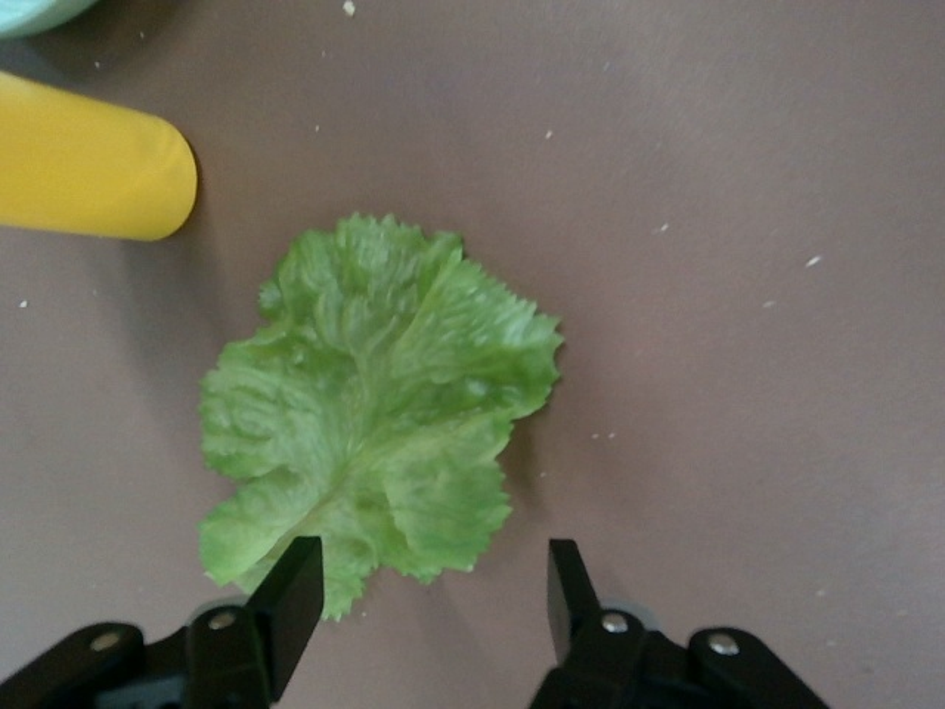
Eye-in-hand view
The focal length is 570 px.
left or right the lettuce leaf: Left.
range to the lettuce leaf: 8 inches.
